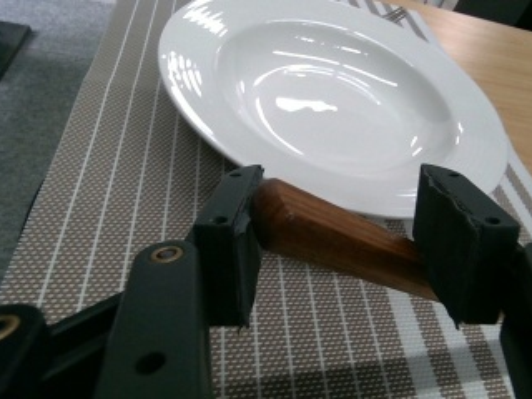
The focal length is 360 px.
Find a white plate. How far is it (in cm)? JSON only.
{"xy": [313, 90], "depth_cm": 24.8}
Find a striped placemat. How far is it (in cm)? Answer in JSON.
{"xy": [344, 338], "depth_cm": 15.1}
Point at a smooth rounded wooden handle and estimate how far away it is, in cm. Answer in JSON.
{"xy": [306, 228], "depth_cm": 8.3}
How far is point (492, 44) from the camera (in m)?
0.44
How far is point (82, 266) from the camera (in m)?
0.14
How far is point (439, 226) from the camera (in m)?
0.09
